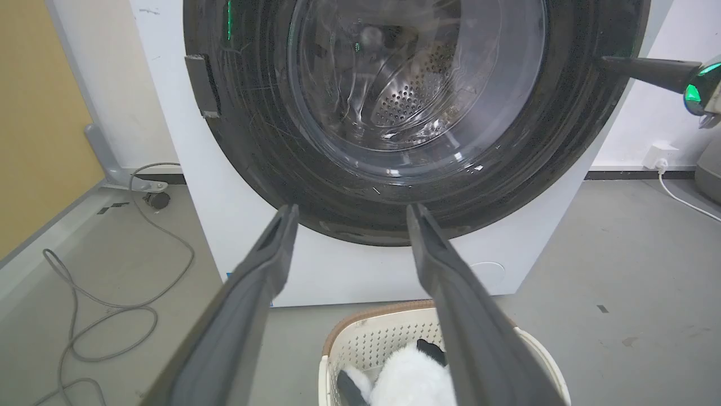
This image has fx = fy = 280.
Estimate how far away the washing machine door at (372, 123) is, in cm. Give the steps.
Real size ~ 47.5 cm
Endpoints: (207, 123), (605, 123)
Size in pixels = 605 - 207 = 398 px
Depth = focal length * real size / size in pixels = 280 * 47.5 / 398 = 33.4 cm
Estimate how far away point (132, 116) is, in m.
0.82
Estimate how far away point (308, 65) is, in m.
0.33
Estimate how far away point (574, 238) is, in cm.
80.1
